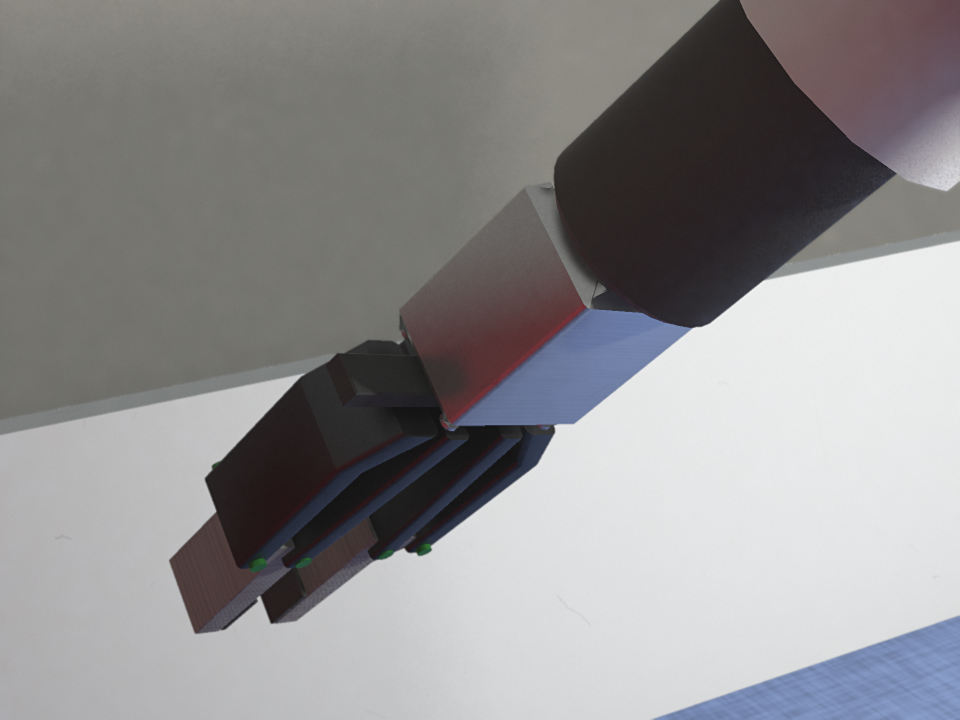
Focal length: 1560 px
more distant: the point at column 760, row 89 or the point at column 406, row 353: the point at column 406, row 353
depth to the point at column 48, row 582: 72.3 centimeters
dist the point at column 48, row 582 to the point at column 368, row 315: 190.7 centimeters
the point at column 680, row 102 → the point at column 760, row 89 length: 1.9 centimeters
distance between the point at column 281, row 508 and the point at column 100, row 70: 210.5 centimeters
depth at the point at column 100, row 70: 236.5 centimeters
